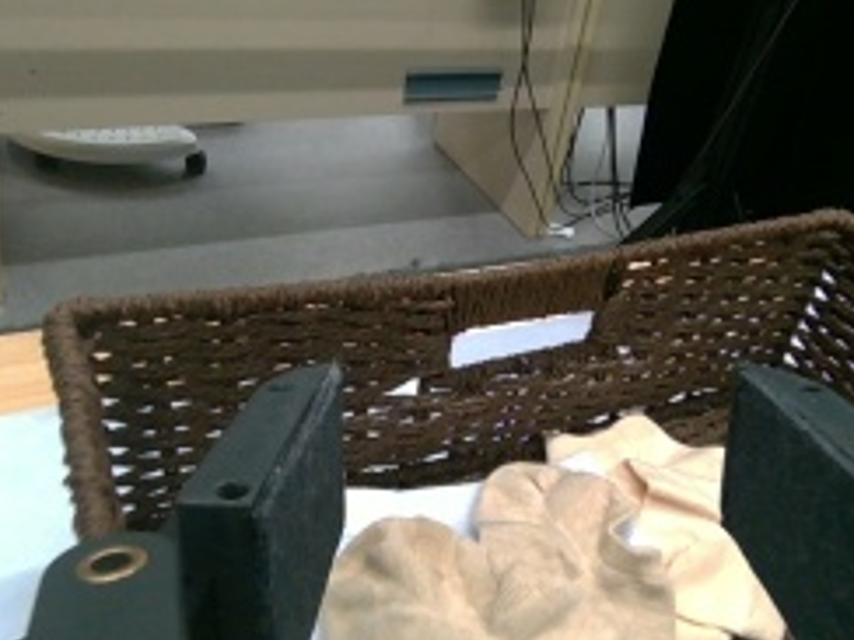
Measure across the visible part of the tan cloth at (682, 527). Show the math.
Actual size: about 12.4 cm
Endpoints: (619, 425), (751, 639)
Size in the image = sqrt((751 - 619)^2 + (639 - 425)^2) = 251 px
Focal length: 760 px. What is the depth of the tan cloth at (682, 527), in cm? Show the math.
Depth = focal length * actual size / size in the image = 760 * 12.4 / 251 = 37.5 cm
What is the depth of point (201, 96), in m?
1.362
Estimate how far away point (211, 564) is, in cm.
7.1
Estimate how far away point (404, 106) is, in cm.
152.5
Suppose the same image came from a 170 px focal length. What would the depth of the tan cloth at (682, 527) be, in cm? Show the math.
Depth = focal length * actual size / size in the image = 170 * 12.4 / 251 = 8.4 cm
